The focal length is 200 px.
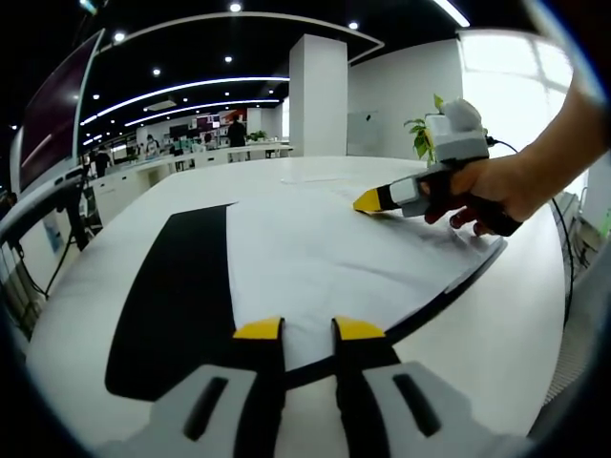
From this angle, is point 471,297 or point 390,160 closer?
point 471,297

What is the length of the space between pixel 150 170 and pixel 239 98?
4.681m

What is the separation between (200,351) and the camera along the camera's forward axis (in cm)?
9.5

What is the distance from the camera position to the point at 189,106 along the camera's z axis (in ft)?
15.337

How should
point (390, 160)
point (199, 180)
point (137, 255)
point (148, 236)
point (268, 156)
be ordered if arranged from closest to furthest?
point (137, 255) < point (148, 236) < point (199, 180) < point (390, 160) < point (268, 156)

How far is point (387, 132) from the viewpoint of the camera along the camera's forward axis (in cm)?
277.8

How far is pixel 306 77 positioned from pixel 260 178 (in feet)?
8.512

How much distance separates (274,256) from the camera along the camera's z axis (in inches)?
7.50

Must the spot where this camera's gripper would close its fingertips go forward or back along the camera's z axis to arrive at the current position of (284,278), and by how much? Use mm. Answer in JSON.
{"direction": "forward", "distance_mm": 46}

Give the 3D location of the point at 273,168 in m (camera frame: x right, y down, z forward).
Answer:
(-0.124, -0.220, 0.701)

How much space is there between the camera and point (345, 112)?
8.734 feet

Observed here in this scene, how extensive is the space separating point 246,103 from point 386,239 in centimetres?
698.3

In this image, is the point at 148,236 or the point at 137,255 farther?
the point at 148,236

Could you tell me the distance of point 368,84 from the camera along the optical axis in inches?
111.72

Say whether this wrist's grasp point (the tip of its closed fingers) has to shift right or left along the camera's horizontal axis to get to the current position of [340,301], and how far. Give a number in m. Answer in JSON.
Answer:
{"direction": "right", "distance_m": 0.020}

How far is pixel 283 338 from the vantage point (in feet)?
0.349

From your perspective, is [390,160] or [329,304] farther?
[390,160]

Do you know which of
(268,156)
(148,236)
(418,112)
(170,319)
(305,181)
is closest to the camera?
(170,319)

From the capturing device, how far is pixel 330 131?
2.712 metres

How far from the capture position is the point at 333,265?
173 mm

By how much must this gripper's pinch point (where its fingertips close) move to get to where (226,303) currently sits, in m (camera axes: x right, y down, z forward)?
(-0.064, -0.002, 0.020)

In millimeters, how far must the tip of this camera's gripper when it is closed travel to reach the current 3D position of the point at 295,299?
28

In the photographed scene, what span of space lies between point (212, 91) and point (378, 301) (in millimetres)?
6760

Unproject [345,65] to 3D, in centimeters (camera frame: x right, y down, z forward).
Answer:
(57.2, -250.9, 228.7)

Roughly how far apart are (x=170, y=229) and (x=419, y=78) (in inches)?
128.51

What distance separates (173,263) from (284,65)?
525.6 cm

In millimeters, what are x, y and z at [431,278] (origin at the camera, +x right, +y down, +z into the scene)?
(106, 42, 145)
